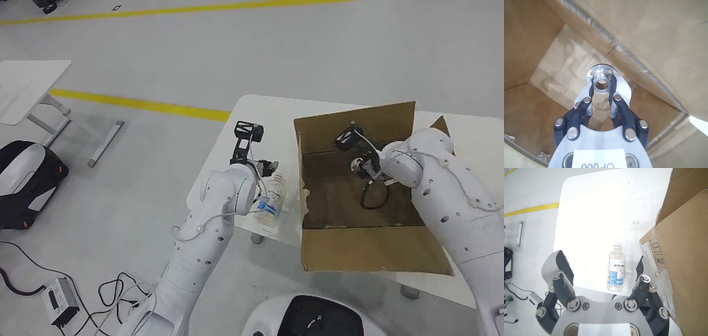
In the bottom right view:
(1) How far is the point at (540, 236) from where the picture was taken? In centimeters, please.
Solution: About 119 centimeters
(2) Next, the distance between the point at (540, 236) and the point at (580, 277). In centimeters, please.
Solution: About 128 centimeters
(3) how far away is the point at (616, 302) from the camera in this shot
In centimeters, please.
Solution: About 6 centimeters
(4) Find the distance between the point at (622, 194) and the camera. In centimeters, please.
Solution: About 34 centimeters
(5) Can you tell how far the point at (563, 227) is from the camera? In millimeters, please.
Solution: About 398 millimeters
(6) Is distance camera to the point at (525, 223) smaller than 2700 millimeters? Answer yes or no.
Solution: Yes
